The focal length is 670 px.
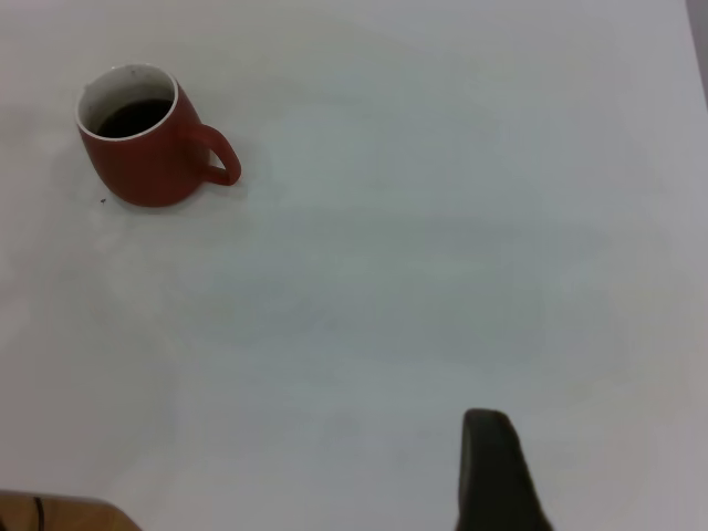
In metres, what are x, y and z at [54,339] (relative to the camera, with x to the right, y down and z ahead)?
(-0.228, 0.053, 0.527)

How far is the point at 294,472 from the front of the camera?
46.6 centimetres

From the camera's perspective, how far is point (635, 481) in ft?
1.476

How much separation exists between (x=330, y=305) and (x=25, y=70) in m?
0.409

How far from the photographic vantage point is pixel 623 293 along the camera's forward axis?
20.38 inches

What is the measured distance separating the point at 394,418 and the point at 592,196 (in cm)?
25.3

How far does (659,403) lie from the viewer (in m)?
0.475

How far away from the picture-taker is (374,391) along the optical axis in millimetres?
491

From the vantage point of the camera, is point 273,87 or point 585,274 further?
point 273,87

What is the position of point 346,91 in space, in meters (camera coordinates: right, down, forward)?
(-0.001, -0.170, 0.638)

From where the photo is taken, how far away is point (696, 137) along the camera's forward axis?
587mm

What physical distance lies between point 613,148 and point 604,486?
289 mm

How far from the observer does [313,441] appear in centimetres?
47.5

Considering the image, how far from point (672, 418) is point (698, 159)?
235 millimetres

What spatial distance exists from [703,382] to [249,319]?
13.14 inches

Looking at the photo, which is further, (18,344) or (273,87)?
(273,87)

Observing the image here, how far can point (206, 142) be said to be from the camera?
0.529 m

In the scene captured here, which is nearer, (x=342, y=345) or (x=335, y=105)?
(x=342, y=345)

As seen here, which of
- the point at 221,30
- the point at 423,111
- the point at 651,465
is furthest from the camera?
the point at 221,30

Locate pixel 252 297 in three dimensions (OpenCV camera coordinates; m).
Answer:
(-0.076, 0.021, 0.535)

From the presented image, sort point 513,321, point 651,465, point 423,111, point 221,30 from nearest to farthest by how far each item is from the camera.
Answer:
point 651,465, point 513,321, point 423,111, point 221,30

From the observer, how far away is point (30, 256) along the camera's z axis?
56.6 cm

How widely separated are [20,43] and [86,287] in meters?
0.312
